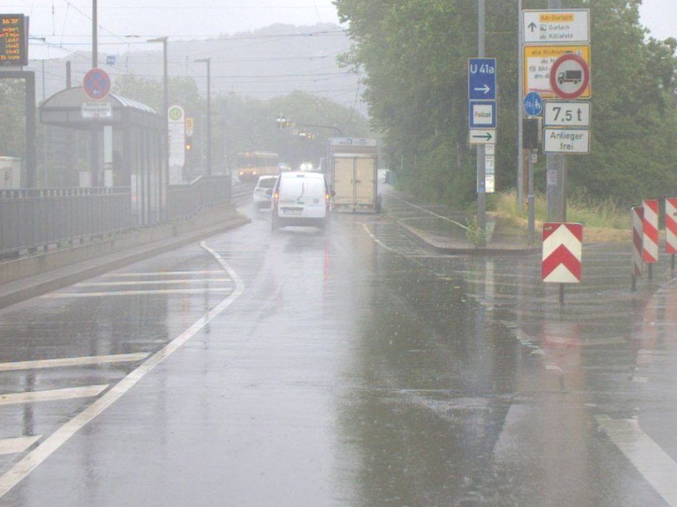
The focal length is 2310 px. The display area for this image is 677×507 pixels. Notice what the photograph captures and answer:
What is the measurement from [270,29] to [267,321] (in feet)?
12.1

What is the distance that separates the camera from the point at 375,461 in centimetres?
2928

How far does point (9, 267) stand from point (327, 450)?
4.60 metres

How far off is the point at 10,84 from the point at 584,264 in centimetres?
755

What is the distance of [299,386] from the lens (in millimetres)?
29274

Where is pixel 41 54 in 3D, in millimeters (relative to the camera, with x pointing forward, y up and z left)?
(28564, 2434, 3663)

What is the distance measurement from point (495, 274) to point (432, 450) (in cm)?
236

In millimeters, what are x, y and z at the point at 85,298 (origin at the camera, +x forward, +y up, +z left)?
(28705, -548, 3133)

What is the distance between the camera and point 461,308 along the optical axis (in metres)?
29.4

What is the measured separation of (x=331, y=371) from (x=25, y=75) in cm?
532

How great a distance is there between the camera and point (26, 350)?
2854 cm

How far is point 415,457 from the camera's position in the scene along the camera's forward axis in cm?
2933

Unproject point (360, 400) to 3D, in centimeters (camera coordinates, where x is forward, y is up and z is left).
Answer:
(2938, -186, -28)

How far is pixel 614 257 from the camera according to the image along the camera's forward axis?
1154 inches

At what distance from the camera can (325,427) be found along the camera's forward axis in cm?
2944

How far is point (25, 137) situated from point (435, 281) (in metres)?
5.46

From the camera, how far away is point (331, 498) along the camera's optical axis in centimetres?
2927

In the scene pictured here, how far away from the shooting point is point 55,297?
2871cm
